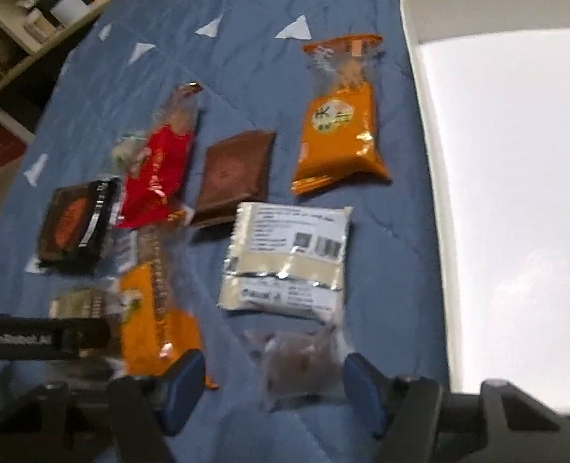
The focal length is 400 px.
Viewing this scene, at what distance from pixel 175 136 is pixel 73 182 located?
0.471 feet

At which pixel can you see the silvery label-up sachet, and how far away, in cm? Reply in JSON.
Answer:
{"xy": [289, 261], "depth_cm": 22.1}

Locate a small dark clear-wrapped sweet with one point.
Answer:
[300,368]

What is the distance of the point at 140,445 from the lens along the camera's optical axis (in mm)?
61

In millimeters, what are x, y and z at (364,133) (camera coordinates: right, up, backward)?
(48, 60, -235)

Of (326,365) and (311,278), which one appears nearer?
(326,365)

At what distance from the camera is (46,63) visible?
2.654ft

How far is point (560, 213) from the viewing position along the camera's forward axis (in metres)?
0.182

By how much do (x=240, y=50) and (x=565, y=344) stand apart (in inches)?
13.80

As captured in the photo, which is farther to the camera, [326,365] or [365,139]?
[365,139]

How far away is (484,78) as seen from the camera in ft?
0.796

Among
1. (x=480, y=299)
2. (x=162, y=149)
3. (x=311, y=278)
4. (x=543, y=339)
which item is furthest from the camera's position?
(x=162, y=149)

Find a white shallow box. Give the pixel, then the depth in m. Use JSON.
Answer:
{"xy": [421, 81], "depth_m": 0.211}

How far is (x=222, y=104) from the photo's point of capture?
33.2 cm

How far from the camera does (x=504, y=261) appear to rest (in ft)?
0.611

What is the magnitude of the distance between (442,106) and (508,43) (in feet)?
0.291

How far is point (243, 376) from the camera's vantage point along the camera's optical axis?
0.212 meters

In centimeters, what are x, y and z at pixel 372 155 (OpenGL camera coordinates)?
(5.2, 4.6, -23.0)

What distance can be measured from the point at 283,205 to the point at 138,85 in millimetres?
266

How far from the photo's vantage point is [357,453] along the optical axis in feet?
0.555
